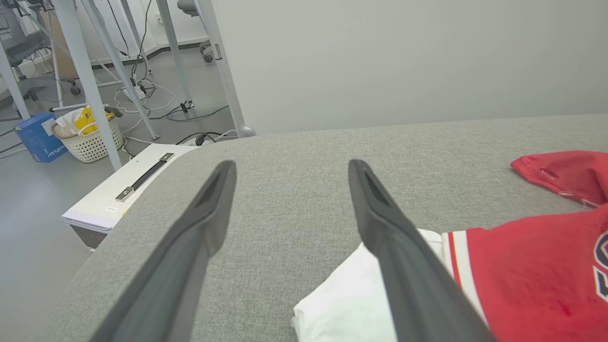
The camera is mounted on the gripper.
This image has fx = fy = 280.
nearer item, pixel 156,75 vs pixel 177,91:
pixel 177,91
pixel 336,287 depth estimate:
22 centimetres
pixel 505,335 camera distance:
18 centimetres
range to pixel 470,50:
54 centimetres
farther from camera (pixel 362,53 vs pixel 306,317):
pixel 362,53
